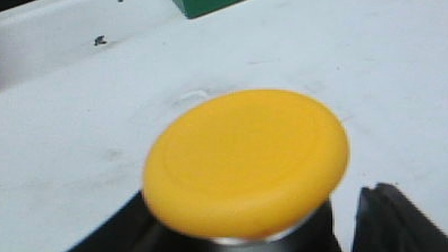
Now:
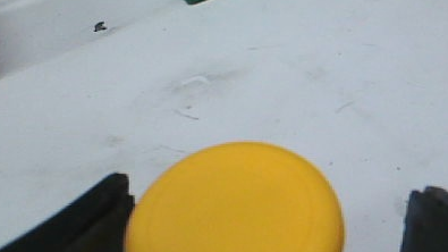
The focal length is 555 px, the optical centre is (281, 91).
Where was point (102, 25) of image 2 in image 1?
[102, 39]
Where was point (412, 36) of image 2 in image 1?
[410, 51]
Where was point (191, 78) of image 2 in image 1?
[190, 93]
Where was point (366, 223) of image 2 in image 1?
hidden
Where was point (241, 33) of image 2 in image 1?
[240, 47]
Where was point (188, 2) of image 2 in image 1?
[188, 17]
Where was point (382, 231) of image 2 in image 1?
hidden
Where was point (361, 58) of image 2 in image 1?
[359, 73]
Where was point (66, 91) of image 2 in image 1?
[65, 105]
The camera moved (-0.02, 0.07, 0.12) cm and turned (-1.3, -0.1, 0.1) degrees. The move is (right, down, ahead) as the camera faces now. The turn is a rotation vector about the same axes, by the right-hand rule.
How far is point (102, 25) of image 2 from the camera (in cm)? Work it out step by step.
In image 1: (102, 39)
Lens distortion: small
Without the rotation = (102, 39) rotated by (1.3, 0.1, -0.1) degrees = (103, 27)
Parallax in y = 27 - 25 = 2 px, too small to triangulate
Estimated depth: about 27.3 cm
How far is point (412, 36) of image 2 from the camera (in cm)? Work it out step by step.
In image 1: (410, 51)
Lens distortion: small
Without the rotation = (410, 51) rotated by (1.3, 0.1, -0.1) degrees = (411, 38)
Parallax in y = 38 - 36 = 2 px, too small to triangulate
Estimated depth: about 24.9 cm
